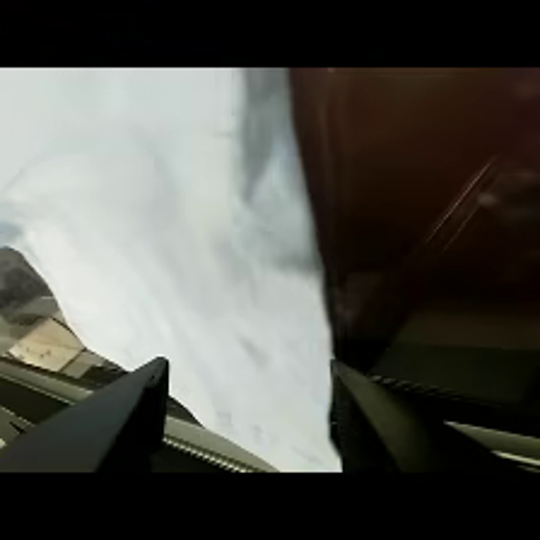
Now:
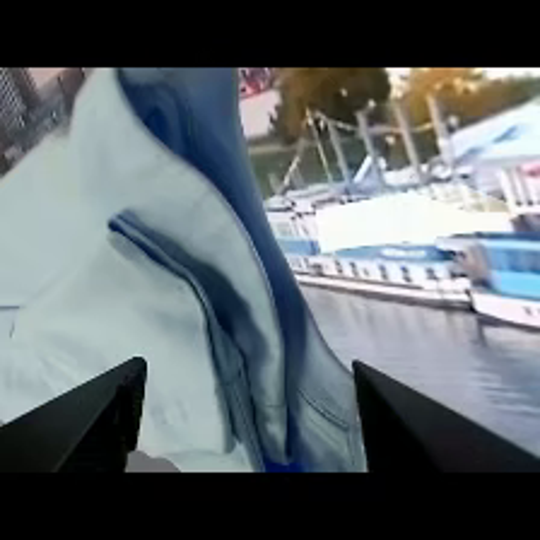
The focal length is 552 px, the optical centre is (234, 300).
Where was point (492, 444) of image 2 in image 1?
on the gripper
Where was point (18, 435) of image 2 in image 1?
on the gripper
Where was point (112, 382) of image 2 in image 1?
on the gripper
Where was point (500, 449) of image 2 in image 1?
on the gripper
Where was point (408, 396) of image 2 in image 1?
on the gripper
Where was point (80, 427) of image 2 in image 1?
on the gripper
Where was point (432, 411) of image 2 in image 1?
on the gripper
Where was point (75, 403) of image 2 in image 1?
on the gripper
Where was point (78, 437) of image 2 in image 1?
on the gripper
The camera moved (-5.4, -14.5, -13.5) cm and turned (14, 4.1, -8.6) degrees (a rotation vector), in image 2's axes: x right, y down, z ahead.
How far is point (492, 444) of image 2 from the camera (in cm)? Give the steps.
In image 1: it moves with the camera, so can't triangulate
Estimated depth ≈ 11.0 cm
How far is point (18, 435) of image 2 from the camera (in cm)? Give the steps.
In image 1: it moves with the camera, so can't triangulate
Estimated depth ≈ 11.1 cm
